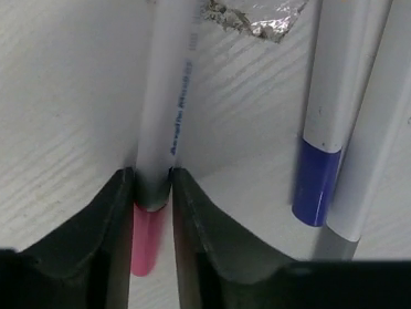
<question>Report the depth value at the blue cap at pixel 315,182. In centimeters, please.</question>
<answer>14.5 cm</answer>
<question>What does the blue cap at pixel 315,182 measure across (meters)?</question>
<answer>0.012 m</answer>
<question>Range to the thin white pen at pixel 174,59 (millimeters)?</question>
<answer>129 mm</answer>
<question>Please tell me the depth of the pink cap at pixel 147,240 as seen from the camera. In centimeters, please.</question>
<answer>15.4 cm</answer>
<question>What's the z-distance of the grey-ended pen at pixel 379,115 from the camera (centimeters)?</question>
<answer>14.0 cm</answer>
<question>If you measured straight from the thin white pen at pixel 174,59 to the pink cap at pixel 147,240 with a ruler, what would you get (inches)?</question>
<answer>2.6 in</answer>
